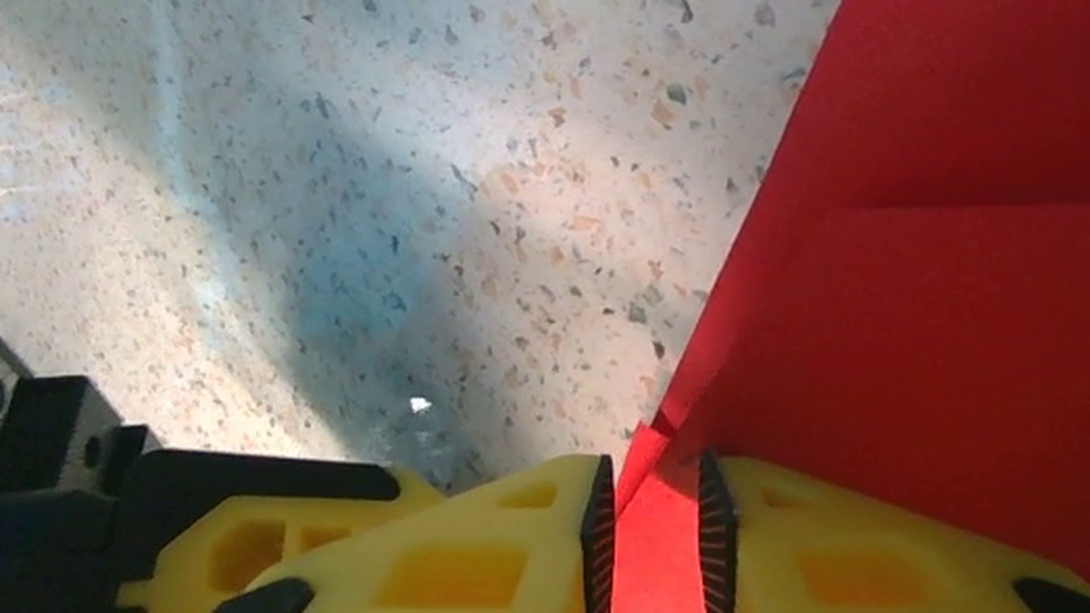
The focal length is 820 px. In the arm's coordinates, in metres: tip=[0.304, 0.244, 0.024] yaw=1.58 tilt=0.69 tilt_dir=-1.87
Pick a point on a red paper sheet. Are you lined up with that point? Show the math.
Red paper sheet: pixel (1074, 15)
Going straight down, the gripper lands at: (693, 465)
Gap right in the picture ≈ 0.036 m
Gap up in the picture ≈ 0.055 m
Picture right, in the arm's axes = (cos(yaw), sin(yaw)) = (cos(1.58), sin(1.58)) = (-0.009, 1.000)
Picture up, in the arm's axes = (-sin(yaw), cos(yaw)) = (-1.000, -0.009)
Move = gap right × picture right + gap up × picture up = 0.036 × (-0.009, 1.000) + 0.055 × (-1.000, -0.009) = (-0.055, 0.036) m
Goal = tip + move = (0.304, 0.244) + (-0.055, 0.036) = (0.249, 0.280) m
Length of the move = √((-0.055)² + 0.036²) = 0.066 m
Lined up (within 0.02 m)? 0.066 ≥ 0.02, so no
